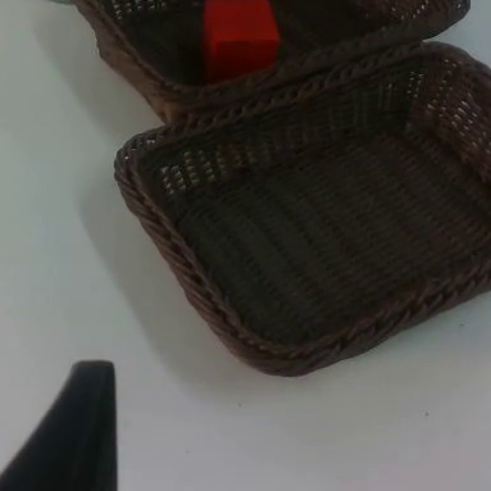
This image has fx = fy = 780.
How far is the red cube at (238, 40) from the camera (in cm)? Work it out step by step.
Real span ~ 5.5 cm
Opposite edges: (204, 40), (278, 40)
Apparent span = 278 - 204 = 74 px
Distance = focal length * real span / apparent span = 780 * 5.5 / 74 = 58.0 cm
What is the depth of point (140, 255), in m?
0.53
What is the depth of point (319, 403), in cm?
46.8
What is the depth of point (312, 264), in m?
0.52
